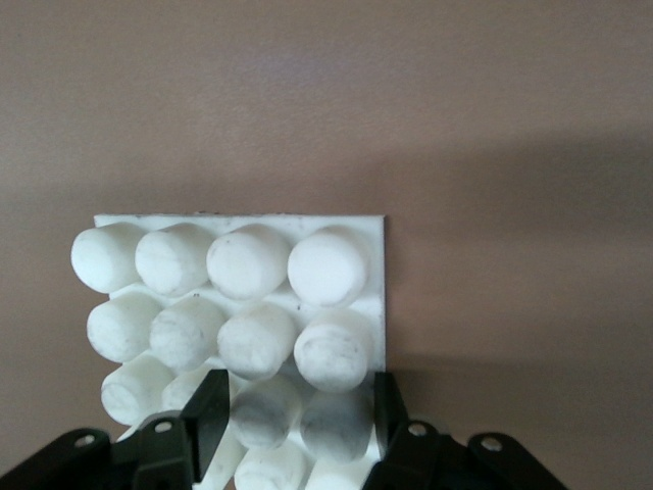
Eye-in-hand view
camera-to-spot at column 24, row 384 minus camera-to-spot at column 344, row 125? Give it in mm.
85 mm
Tell me: the spot at column 106, row 195 or the spot at column 303, row 110, which is nearer the camera?
the spot at column 303, row 110
Let me know the depth of the spot at column 354, row 103. Give it in mm.
136 mm
The spot at column 383, row 225 closer than 70 mm to the lens?
nope
What depth would a depth sensor at the camera report for the spot at column 418, row 382? Give it in mm.
155 mm
